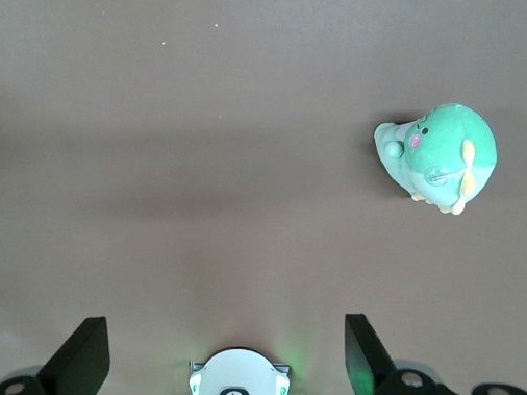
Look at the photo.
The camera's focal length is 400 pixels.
How far away from the fingertips is the plush? Measure in cm. -> My estimate: 38.4 centimetres.
